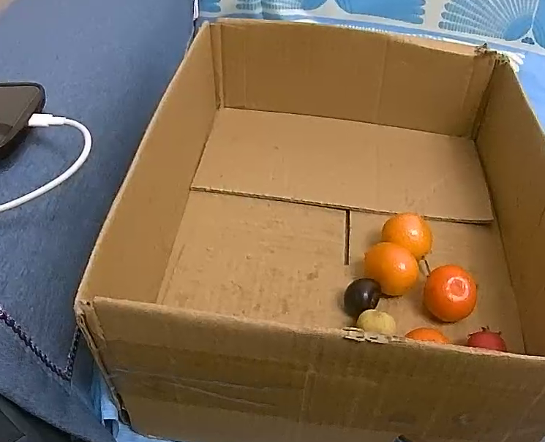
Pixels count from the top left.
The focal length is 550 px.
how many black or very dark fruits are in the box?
just one
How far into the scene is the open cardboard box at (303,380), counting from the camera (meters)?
0.265 meters
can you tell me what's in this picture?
an open cardboard box with a few small round fruits in it sits on a patterned cloth, next to blue upholstery with a dark device plugged into a white cable.
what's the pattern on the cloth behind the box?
it has white fan-like shapes on a blue background.
